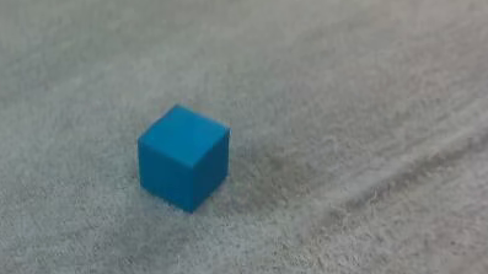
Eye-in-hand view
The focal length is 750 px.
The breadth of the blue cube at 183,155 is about 5.4 centimetres.
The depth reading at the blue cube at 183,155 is 38.2 centimetres.
